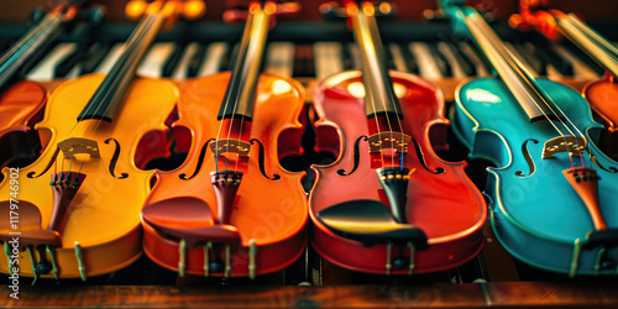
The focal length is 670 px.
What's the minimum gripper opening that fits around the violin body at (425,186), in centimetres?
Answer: Around 17.3 cm across.
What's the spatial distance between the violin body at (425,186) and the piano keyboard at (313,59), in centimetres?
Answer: Straight line: 42.2 cm.
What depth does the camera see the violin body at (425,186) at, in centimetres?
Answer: Estimated at 73.4 cm.
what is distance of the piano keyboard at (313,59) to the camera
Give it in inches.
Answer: Somewhere near 43.0 in.
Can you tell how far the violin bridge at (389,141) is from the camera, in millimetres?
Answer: Around 773 mm.
